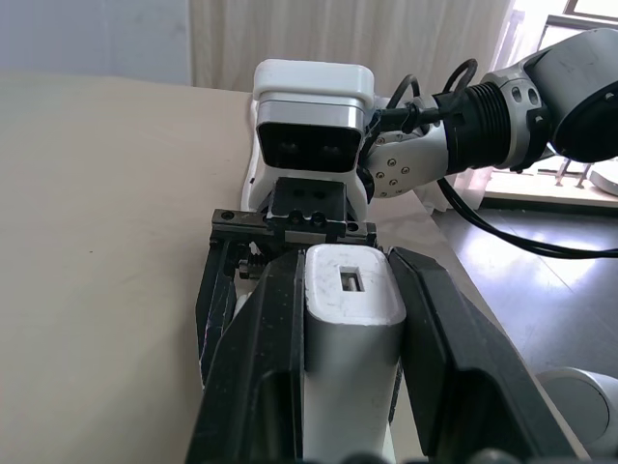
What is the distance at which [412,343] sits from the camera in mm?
75

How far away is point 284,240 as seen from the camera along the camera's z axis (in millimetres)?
174

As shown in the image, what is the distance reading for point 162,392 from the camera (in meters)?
0.16

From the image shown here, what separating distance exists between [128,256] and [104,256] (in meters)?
0.01

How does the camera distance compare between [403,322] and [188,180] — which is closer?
[403,322]

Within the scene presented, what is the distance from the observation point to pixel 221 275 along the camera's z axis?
0.534 ft

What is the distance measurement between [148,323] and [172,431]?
0.198ft

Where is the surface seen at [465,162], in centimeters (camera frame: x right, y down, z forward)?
(10.7, -4.8, 25.9)

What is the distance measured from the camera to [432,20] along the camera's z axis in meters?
1.18

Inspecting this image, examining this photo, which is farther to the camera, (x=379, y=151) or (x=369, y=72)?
(x=379, y=151)

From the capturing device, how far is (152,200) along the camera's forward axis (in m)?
0.29

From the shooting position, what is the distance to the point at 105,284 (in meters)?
0.21

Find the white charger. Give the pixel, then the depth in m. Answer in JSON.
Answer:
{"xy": [349, 319], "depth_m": 0.078}

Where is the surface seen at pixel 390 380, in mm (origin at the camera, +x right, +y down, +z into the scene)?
(18, 33, 85)

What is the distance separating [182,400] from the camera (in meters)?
0.16

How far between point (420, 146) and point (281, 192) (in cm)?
11.8

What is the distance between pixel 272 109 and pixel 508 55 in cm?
151.3

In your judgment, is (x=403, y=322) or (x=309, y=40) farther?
(x=309, y=40)
